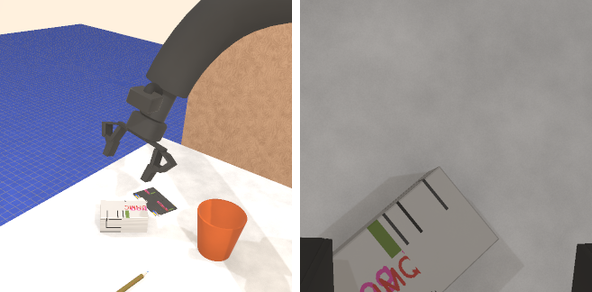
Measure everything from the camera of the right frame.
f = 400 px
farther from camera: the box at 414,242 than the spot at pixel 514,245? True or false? false
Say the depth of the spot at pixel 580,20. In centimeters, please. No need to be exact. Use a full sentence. The estimated depth of the spot at pixel 580,20 from the camera is 30 cm.
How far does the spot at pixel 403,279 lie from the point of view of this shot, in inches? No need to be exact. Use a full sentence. The camera sees the spot at pixel 403,279 at a depth of 8 in.
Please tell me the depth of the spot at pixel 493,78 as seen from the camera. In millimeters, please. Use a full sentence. Looking through the camera, the spot at pixel 493,78 is about 274 mm away.
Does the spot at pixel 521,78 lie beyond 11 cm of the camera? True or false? true
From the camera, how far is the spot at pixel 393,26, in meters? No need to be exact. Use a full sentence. The distance between the lens and the spot at pixel 393,26 is 0.26 m.
